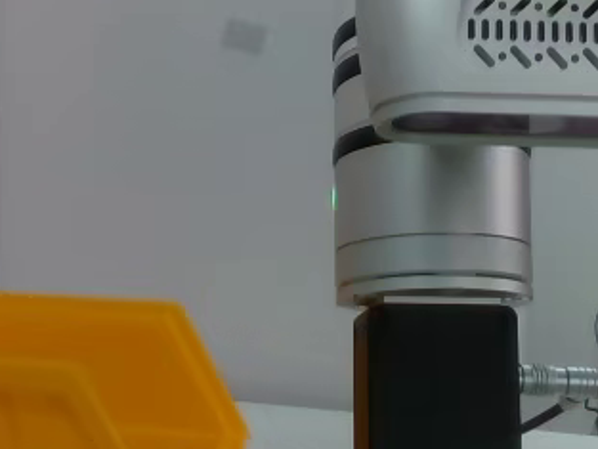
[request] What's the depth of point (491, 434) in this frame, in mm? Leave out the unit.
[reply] 236
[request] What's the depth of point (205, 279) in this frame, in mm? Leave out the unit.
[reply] 851
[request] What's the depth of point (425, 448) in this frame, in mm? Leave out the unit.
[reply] 236
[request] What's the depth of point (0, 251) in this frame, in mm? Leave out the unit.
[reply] 889
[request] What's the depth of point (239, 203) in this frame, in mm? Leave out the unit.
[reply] 839
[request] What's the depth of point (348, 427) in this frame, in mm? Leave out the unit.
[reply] 764
